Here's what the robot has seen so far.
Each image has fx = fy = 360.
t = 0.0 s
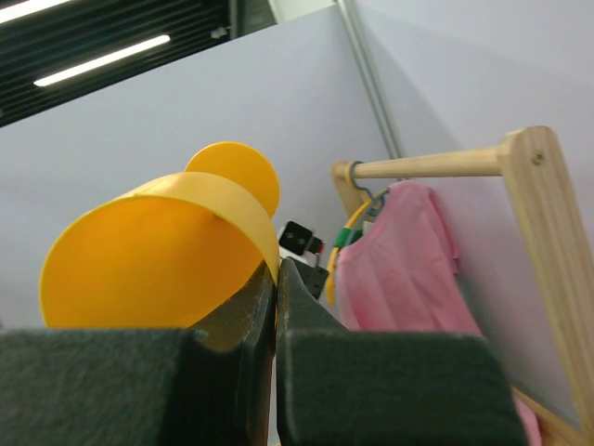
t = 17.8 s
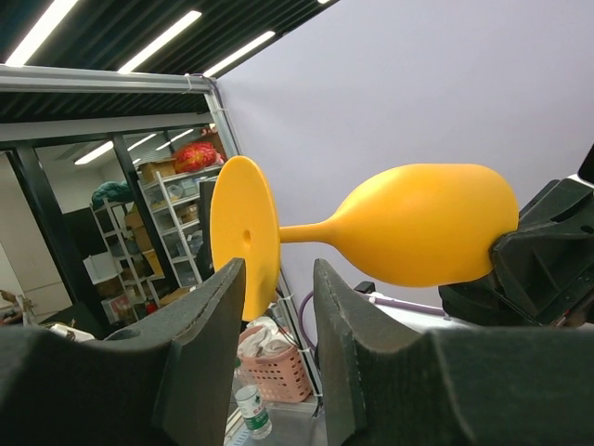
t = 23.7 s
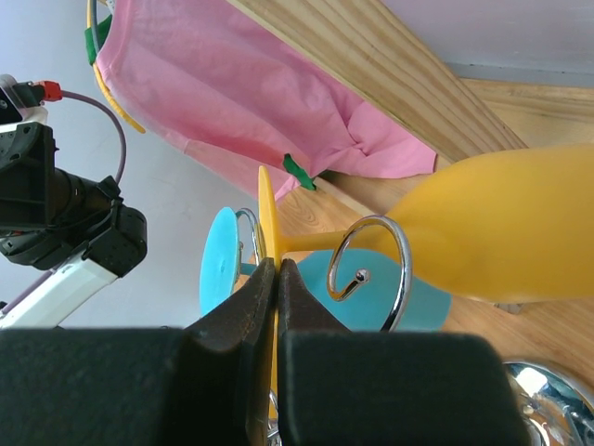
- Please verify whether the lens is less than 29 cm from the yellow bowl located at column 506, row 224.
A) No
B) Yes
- B)
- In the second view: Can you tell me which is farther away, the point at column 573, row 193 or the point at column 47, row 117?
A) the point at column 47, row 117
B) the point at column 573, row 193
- A)
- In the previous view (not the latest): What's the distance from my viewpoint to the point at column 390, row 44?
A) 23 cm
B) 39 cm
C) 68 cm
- C)
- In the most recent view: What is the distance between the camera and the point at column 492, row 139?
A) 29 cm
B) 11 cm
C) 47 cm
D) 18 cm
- A)
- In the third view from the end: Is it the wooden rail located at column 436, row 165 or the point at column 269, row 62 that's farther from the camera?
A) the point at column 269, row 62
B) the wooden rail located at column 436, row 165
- A)
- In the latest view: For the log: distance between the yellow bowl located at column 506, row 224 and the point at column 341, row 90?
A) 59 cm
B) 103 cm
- A)
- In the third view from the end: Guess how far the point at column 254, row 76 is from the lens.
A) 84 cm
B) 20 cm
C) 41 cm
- A)
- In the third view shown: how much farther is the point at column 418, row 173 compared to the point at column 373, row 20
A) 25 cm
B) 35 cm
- B)
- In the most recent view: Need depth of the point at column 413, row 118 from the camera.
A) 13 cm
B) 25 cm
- B)
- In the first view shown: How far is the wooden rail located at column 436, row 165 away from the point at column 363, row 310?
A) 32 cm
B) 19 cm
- A)
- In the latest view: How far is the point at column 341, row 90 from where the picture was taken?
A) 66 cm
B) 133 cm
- A)
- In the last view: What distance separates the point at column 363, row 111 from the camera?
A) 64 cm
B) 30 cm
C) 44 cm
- A)
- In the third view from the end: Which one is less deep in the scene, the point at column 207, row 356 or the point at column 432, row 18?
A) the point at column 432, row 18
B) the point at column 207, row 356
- B)
